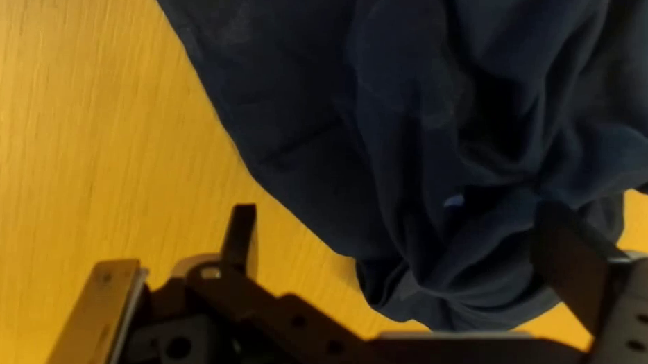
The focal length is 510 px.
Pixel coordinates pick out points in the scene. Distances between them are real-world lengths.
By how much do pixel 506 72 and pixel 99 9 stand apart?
176mm

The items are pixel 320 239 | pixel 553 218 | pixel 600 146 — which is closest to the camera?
pixel 553 218

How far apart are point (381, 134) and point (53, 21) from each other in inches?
6.17

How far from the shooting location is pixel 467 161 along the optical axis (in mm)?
175

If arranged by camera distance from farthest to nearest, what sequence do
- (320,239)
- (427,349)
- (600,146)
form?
(320,239) > (600,146) > (427,349)

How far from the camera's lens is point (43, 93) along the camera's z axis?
0.237 m

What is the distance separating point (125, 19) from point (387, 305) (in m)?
0.199

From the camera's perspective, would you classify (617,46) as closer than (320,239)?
Yes

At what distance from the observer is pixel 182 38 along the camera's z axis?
233 millimetres

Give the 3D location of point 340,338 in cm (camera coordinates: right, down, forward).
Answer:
(0.3, 2.7, 8.8)

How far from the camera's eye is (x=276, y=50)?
239 millimetres

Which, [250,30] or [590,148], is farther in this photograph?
[250,30]

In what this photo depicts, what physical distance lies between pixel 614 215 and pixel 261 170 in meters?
0.167

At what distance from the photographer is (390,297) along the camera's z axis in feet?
0.919

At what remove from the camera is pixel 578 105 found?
18.7cm

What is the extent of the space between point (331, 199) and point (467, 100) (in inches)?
4.46

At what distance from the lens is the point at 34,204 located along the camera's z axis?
0.259m

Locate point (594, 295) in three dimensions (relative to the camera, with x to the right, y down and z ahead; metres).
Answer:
(0.067, 0.028, 0.130)

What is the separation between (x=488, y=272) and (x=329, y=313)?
5.50 inches

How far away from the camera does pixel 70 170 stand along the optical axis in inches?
10.00

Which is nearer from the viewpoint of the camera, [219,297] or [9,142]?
[219,297]

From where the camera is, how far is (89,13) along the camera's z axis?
0.225m

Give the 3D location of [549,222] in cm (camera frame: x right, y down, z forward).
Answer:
(6.5, 1.2, 14.9)
